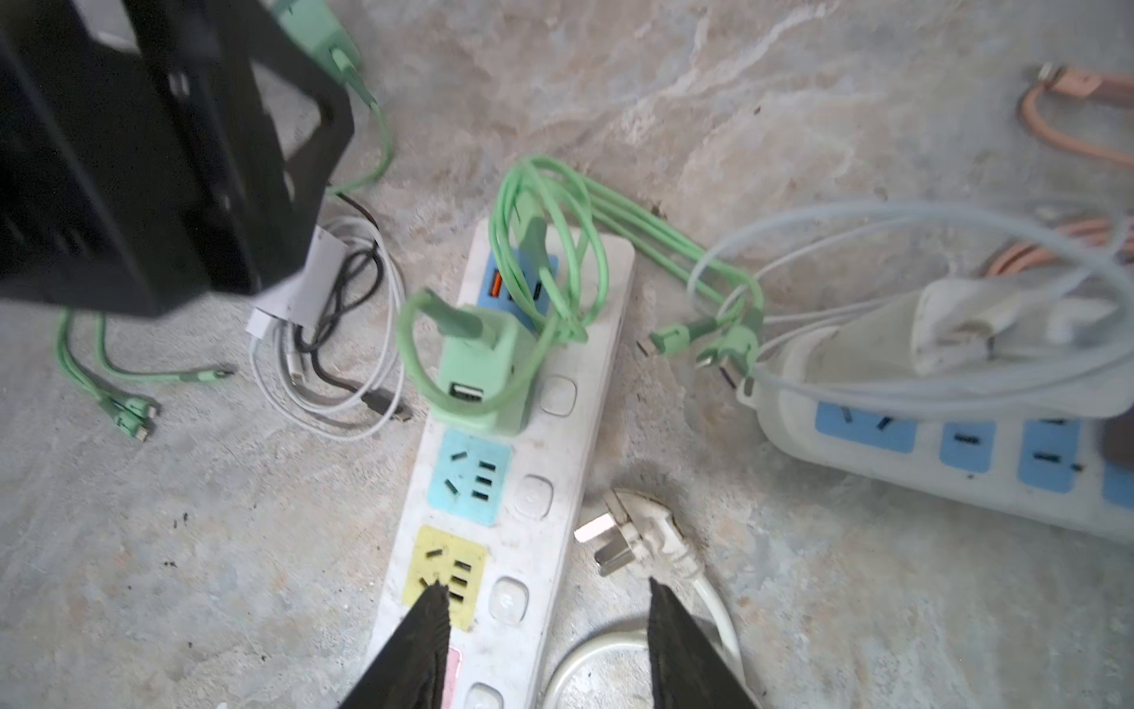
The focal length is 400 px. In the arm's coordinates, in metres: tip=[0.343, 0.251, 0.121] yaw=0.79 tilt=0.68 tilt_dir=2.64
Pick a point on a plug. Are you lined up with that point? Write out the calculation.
Plug: pixel (647, 540)
Going straight down, the gripper lands at: (584, 538)
Error right in the picture ≈ 0.028 m
Error up in the picture ≈ 0.001 m
Picture right, in the arm's axes = (cos(yaw), sin(yaw)) = (cos(0.79), sin(0.79)) = (0.704, 0.710)
Picture up, in the arm's axes = (-sin(yaw), cos(yaw)) = (-0.710, 0.704)
Move = error right * picture right + error up * picture up = 0.028 * (0.704, 0.710) + 0.001 * (-0.710, 0.704) = (0.019, 0.021) m
New position = tip + move = (0.343, 0.251) + (0.019, 0.021) = (0.362, 0.272) m
Distance to move = sqrt(0.019^2 + 0.021^2) = 0.028 m
Lined up (within 0.02 m)? 0.028 >= 0.02, so no
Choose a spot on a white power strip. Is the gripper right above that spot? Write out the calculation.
White power strip: pixel (505, 545)
Going straight down, the gripper lands at: (584, 538)
Error right in the picture ≈ -0.033 m
Error up in the picture ≈ -0.002 m
Picture right, in the arm's axes = (cos(yaw), sin(yaw)) = (cos(0.79), sin(0.79)) = (0.704, 0.710)
Picture up, in the arm's axes = (-sin(yaw), cos(yaw)) = (-0.710, 0.704)
Move = error right * picture right + error up * picture up = -0.033 * (0.704, 0.710) + (-0.002) * (-0.710, 0.704) = (-0.022, -0.025) m
New position = tip + move = (0.343, 0.251) + (-0.022, -0.025) = (0.321, 0.226) m
Distance to move = sqrt((-0.022)^2 + (-0.025)^2) = 0.033 m
Lined up (within 0.02 m)? 0.033 >= 0.02, so no
